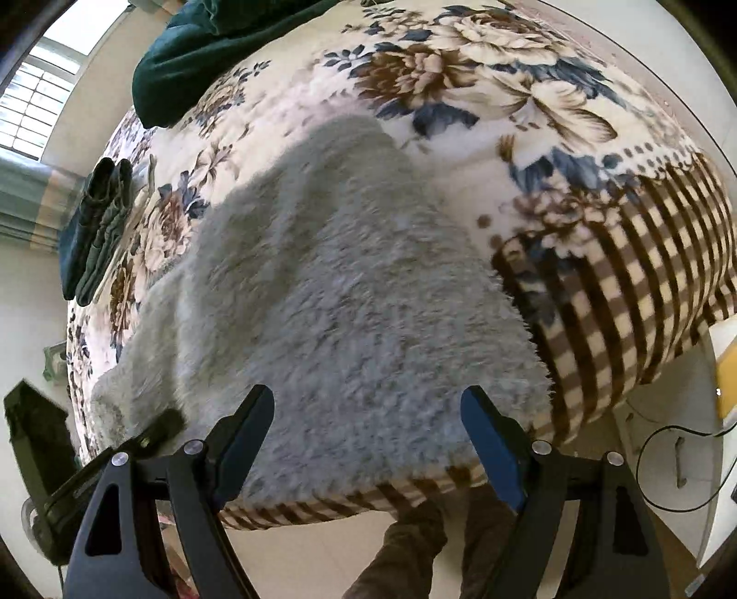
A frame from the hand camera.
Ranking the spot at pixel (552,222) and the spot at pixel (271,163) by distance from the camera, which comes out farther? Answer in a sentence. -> Ranking the spot at pixel (552,222) and the spot at pixel (271,163) by depth, the farther comes out as the spot at pixel (271,163).
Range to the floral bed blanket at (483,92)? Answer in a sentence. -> The distance between the lens and the floral bed blanket at (483,92) is 21.1 centimeters.
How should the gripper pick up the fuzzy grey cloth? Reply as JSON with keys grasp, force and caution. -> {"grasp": "pinch a fold or the near edge between the fingers", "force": "light to moderate, it is soft", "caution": "avoid catching the patterned cover underneath"}
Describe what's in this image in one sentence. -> A fisheye view from a gripper camera shows a fluffy grey blanket or towel spread on a bed with a floral and checked cover, with folded dark clothes, a dark green cloth and a window further back.
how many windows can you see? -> Just one
